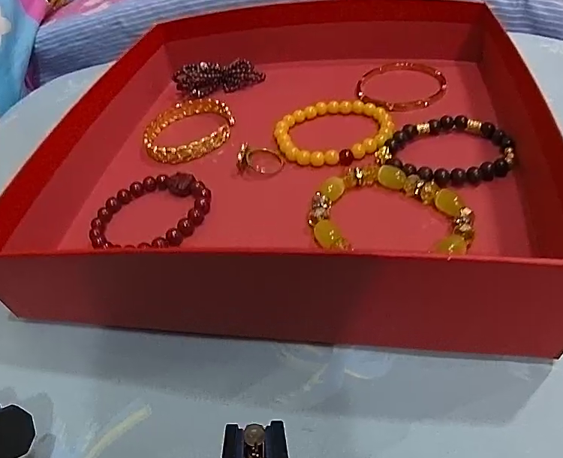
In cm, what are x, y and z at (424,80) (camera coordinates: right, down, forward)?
(9.3, -10.1, 28.8)

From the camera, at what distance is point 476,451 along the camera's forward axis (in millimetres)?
126

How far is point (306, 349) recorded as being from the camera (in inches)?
6.45

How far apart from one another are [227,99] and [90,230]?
0.447 ft

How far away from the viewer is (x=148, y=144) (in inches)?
10.65

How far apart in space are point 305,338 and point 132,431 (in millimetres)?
72

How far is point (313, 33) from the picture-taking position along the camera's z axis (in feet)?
1.035

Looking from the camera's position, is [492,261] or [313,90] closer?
[492,261]

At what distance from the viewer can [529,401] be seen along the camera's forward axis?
5.28 inches

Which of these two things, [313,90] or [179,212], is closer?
[179,212]

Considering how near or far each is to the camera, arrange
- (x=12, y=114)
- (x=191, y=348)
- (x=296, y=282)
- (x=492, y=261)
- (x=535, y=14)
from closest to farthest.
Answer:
(x=492, y=261), (x=296, y=282), (x=191, y=348), (x=535, y=14), (x=12, y=114)

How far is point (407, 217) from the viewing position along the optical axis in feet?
0.658

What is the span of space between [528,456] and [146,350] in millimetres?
148

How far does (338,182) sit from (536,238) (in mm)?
92

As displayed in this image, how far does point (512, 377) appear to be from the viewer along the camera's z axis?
0.141m

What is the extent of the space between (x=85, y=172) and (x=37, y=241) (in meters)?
0.056

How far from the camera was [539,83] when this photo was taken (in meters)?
0.275

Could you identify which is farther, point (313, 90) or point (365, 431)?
point (313, 90)

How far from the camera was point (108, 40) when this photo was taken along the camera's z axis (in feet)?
1.549

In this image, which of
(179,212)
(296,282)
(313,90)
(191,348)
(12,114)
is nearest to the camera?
(296,282)

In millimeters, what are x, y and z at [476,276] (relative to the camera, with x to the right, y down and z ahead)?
(53, 11, 119)

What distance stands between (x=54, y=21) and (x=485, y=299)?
1.938ft

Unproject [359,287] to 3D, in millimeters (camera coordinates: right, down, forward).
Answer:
(23, 17, 134)
